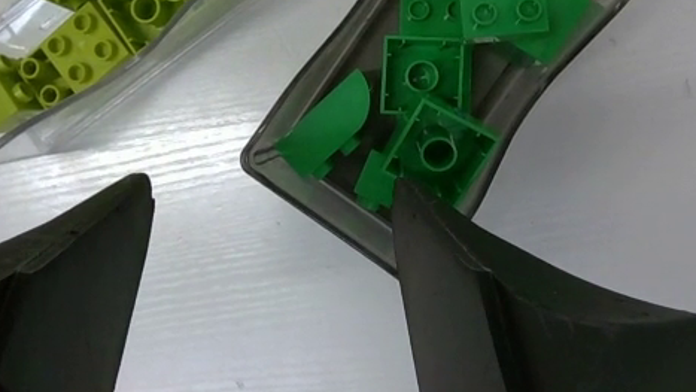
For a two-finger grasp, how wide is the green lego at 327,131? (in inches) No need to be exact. 1 inch.
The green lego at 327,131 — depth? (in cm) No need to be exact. 24 centimeters.
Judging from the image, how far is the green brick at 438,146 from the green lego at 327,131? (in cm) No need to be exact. 5 centimeters.
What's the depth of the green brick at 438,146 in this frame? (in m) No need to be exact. 0.22 meters.
